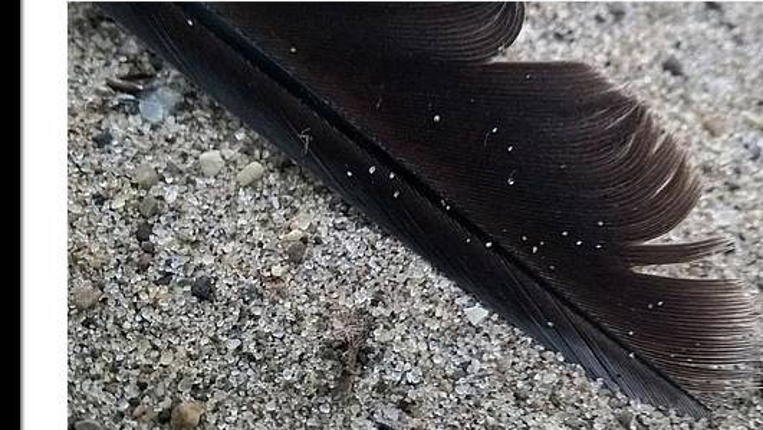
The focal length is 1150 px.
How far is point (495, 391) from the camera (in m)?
0.15
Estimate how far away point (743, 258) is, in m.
0.15
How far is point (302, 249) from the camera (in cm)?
14.7
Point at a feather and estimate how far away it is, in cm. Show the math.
Pixel: (483, 170)
Endpoints: (109, 3), (753, 348)
Span in the image = sqrt((753 - 109)**2 + (348 - 3)**2) = 731 px
True span ~ 9.0 cm
Distance from the camera = focal length * true span / span in the image = 1150 * 9.0 / 731 = 14.2 cm
